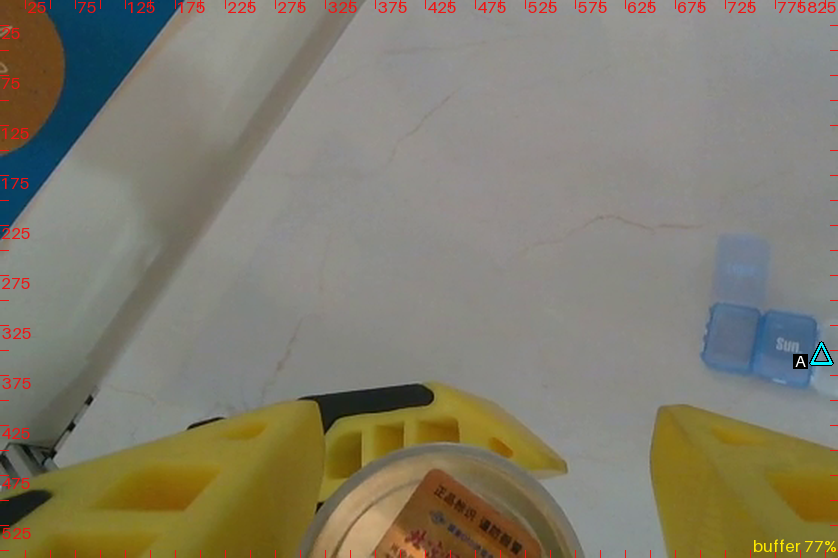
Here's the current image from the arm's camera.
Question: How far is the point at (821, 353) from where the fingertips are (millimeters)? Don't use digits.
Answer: two hundred ninety millimetres

